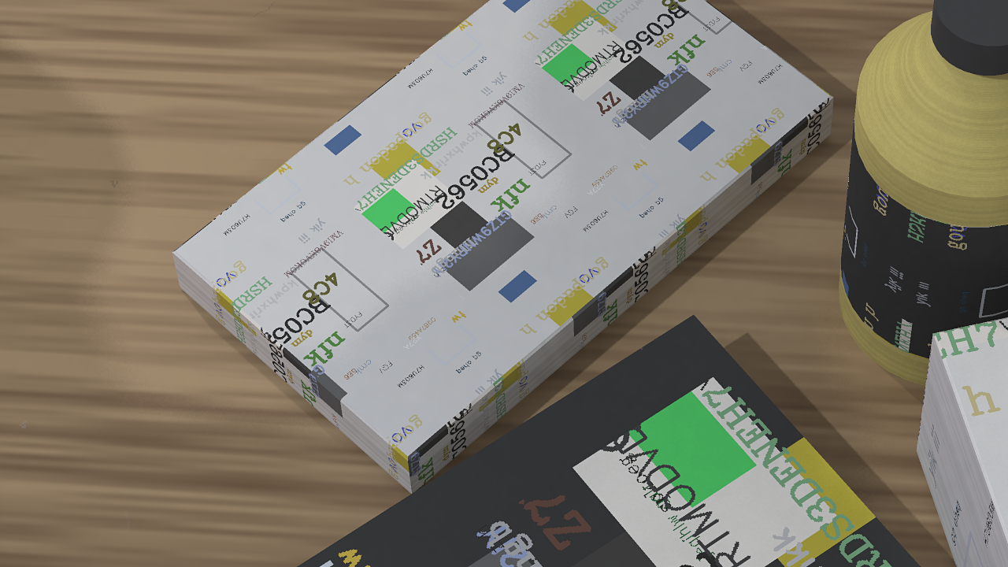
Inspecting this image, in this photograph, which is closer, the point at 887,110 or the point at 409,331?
the point at 887,110

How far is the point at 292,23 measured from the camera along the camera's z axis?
1.045 metres

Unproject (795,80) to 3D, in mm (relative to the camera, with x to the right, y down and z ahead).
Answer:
(91, -63, 998)

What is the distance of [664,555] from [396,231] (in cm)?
13.7

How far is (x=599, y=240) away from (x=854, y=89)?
110 mm

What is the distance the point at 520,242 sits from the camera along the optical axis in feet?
3.180

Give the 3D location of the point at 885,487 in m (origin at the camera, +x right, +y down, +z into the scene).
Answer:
(0.112, 0.060, 0.943)

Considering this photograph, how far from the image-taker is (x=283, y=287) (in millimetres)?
963

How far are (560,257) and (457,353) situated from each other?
0.149 feet

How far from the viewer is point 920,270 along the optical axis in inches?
35.93

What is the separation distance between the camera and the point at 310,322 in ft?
3.137

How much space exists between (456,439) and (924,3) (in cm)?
22.4

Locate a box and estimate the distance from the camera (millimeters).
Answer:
[498,212], 976 millimeters

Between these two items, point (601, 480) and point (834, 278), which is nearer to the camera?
point (601, 480)

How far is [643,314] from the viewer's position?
979 millimetres

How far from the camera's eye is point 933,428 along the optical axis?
919 mm

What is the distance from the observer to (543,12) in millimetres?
1017
